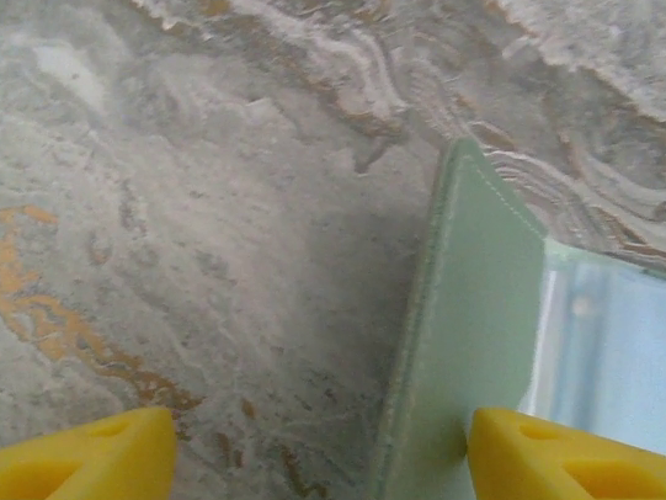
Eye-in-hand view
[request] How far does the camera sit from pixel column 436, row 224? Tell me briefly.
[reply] 8.4 cm, roughly.
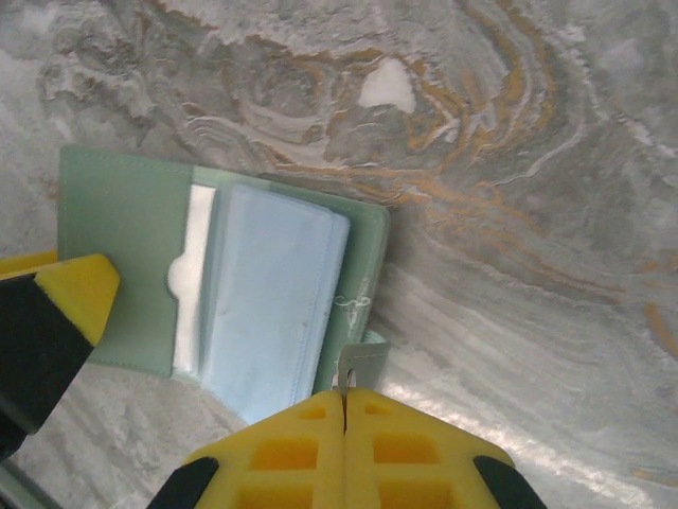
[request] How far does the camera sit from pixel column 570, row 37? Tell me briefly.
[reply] 11.8 cm, roughly.
